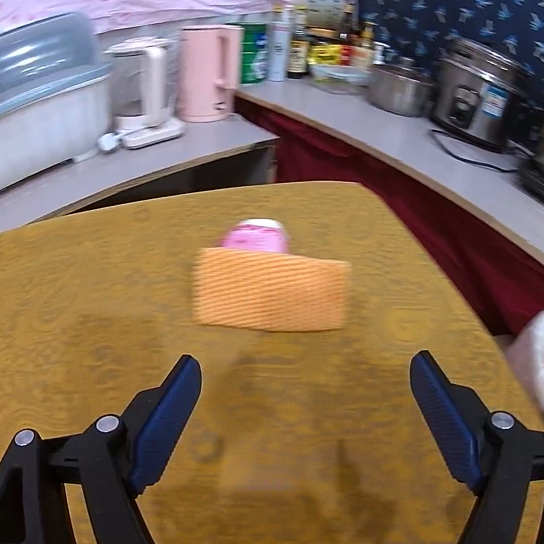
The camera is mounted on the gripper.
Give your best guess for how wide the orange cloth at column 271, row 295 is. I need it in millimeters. ~69 mm
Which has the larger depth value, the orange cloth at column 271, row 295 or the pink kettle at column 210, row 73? the pink kettle
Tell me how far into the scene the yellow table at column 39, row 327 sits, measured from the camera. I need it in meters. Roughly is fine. ~0.25 m
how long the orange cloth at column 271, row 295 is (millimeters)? ~134 mm
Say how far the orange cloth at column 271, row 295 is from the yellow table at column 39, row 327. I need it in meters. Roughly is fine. ~0.25 m
